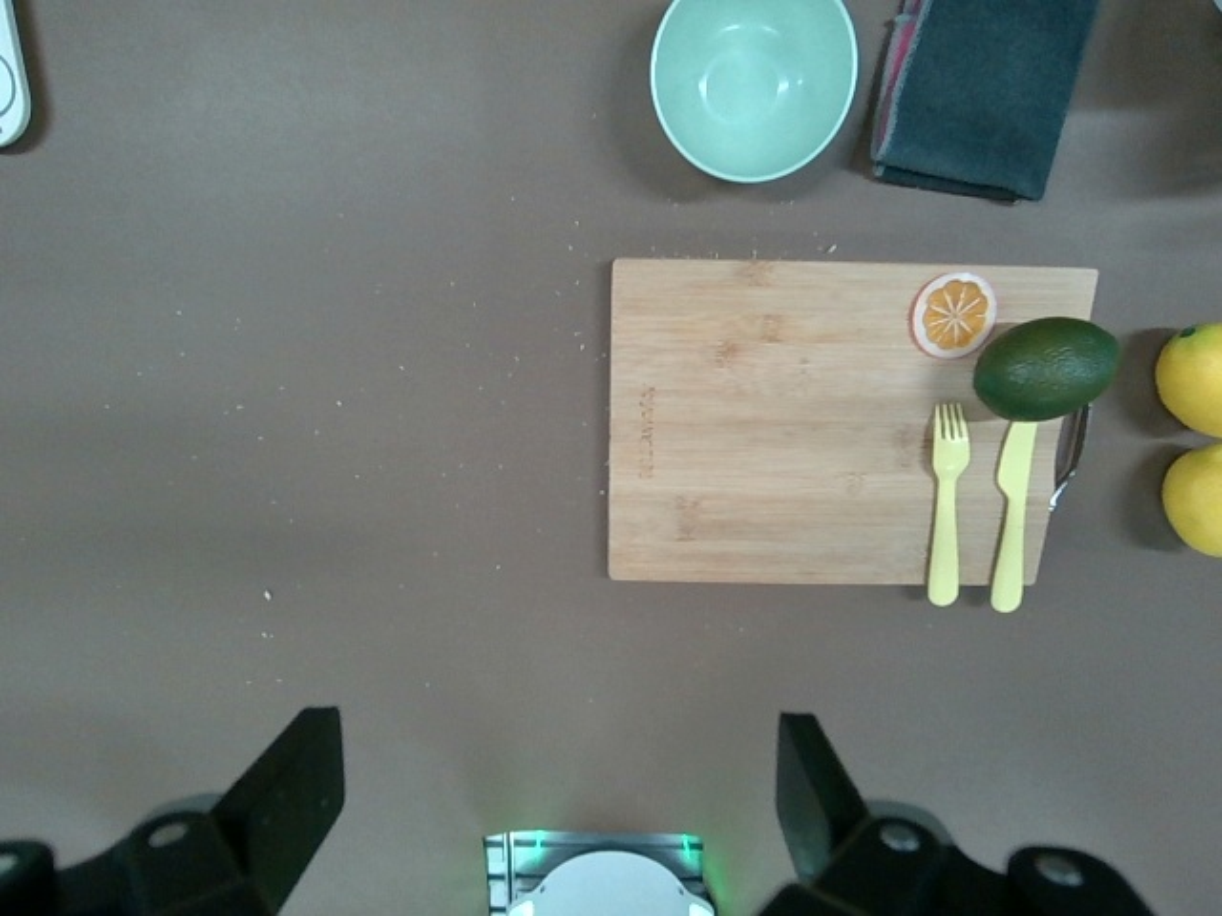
The green bowl has a depth from the camera of 46.1 centimeters.
The true width of the orange slice is 5.7 centimeters.
From where the picture was taken, the yellow plastic fork is about 51.7 centimeters away.
